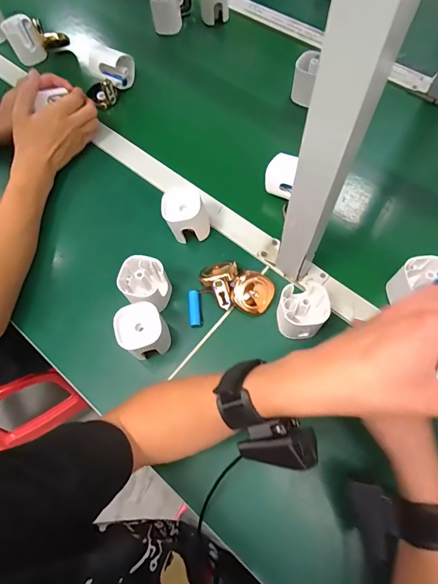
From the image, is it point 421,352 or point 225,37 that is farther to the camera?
point 225,37

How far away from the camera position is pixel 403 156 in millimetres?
730

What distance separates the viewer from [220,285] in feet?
1.49

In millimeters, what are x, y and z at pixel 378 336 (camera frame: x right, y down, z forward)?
(106, 29, 231)

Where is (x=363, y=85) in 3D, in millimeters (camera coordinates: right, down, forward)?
(91, -129, 218)

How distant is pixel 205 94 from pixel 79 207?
17.64 inches

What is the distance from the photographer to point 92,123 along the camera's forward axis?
0.58 meters

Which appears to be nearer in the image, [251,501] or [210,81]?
[251,501]

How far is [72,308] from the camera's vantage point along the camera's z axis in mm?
516

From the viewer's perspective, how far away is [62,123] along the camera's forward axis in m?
0.53

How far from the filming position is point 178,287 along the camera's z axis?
1.644 ft

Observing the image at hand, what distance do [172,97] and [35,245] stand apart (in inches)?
18.47

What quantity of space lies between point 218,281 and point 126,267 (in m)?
0.12

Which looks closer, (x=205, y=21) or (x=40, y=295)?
(x=40, y=295)

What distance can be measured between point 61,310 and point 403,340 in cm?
45.2

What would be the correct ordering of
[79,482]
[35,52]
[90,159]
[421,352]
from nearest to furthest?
[421,352] < [79,482] < [90,159] < [35,52]

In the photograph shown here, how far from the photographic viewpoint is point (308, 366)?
0.839 ft

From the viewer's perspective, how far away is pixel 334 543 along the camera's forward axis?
0.38 metres

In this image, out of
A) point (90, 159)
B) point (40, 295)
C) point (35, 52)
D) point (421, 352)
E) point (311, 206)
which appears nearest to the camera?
point (421, 352)

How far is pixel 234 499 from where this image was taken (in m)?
0.40

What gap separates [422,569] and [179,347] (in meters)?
0.33

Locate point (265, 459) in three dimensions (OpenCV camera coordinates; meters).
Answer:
(0.040, 0.145, 0.302)

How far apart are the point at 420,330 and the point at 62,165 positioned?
575 millimetres
